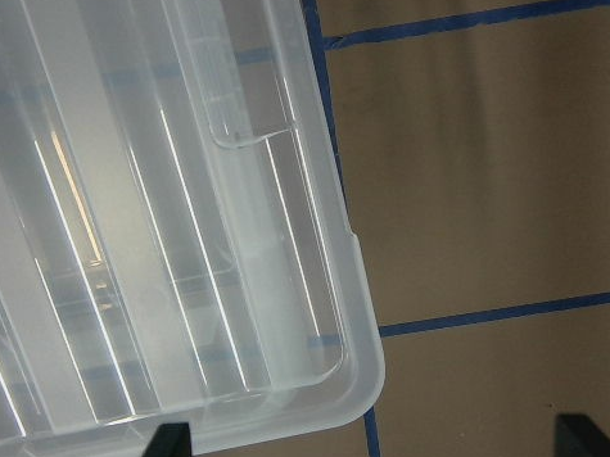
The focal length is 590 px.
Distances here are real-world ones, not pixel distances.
<question>Can you measure the spot at x=388, y=90 to the spot at x=584, y=428?</question>
<answer>0.346 metres</answer>
<question>Is the spot at x=324, y=405 in front of the spot at x=584, y=428, as seen from the camera?</question>
<answer>nope</answer>
<question>From this vantage point, how far off is the spot at x=388, y=90?</question>
<answer>0.446 metres</answer>
<question>Not the pixel distance, the real one: how far is the spot at x=482, y=57 from the spot at x=425, y=184?</question>
<answer>0.105 metres</answer>
